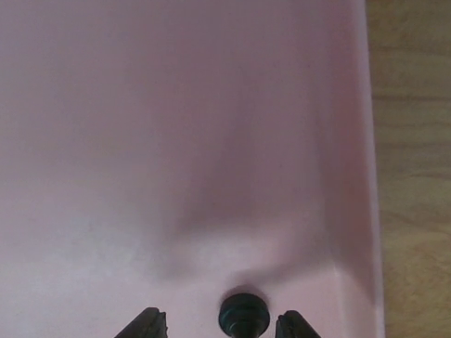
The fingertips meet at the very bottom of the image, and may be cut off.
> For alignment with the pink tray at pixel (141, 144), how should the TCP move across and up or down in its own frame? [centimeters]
left 2.1, up 4.5
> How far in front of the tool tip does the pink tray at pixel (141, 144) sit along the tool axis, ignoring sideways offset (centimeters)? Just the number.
1.7
